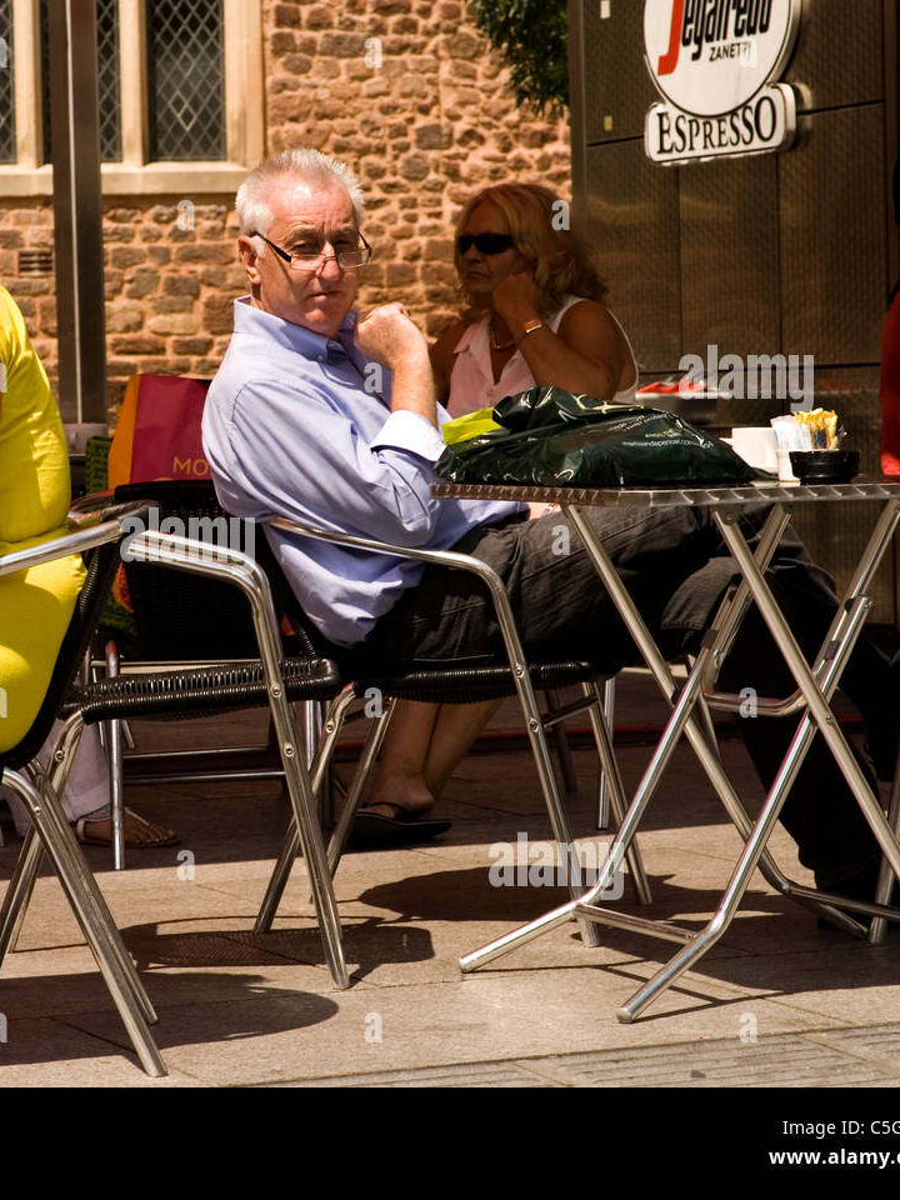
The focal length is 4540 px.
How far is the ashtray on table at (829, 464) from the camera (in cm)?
757.8
